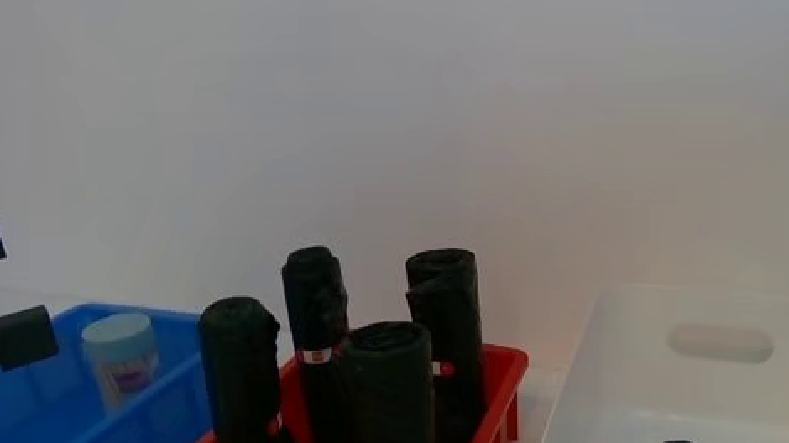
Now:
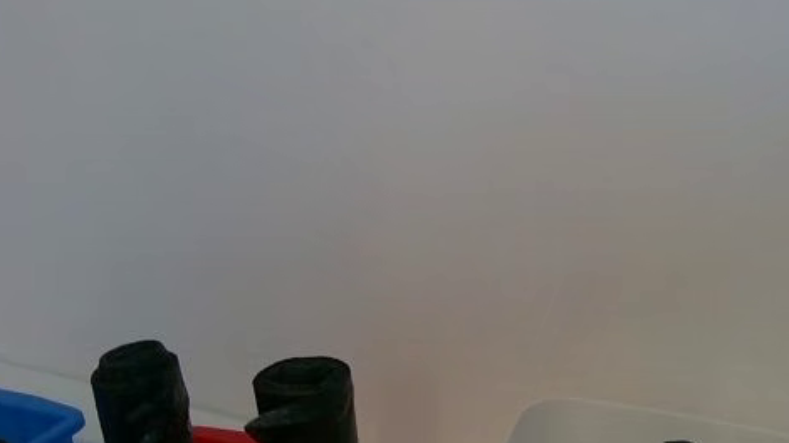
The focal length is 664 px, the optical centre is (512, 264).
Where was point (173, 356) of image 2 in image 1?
[336, 259]
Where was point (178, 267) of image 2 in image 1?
[301, 213]
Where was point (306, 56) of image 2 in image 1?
[410, 30]
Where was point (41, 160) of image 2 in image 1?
[186, 131]
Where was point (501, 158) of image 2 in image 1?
[570, 101]
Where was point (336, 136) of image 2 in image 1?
[435, 93]
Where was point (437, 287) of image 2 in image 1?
[519, 212]
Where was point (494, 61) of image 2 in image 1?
[563, 23]
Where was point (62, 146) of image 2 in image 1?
[205, 119]
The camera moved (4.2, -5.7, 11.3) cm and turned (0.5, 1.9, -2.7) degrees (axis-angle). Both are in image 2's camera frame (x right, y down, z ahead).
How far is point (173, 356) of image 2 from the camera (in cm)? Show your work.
Same point in image 1: (336, 259)
Lens distortion: small
Corrected for the turn = (336, 259) rotated by (-0.5, -1.9, 2.7) degrees = (313, 256)
Disparity in x = 313 − 173 = 140 px
Pixels from centre = 313 − 512 = -199 px
Depth = (focal length × move right − pixels from centre × move ahead) / disparity = (664 × 4.2 − (-199) × 11.3) / 140 = (2788.8 − (-2248.7)) / 140 = 5037.5 / 140 = 36.0 cm
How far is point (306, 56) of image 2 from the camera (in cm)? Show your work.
Same point in image 1: (410, 30)
Lens distortion: small
Corrected for the turn = (410, 30) rotated by (-0.5, -1.9, 2.7) degrees = (399, 30)
Disparity in x = 399 − 306 = 93 px
Pixels from centre = 399 − 512 = -113 px
Depth = (focal length × move right − pixels from centre × move ahead) / disparity = (664 × 4.2 − (-113) × 11.3) / 93 = (2788.8 − (-1276.9)) / 93 = 4065.7 / 93 = 43.7 cm
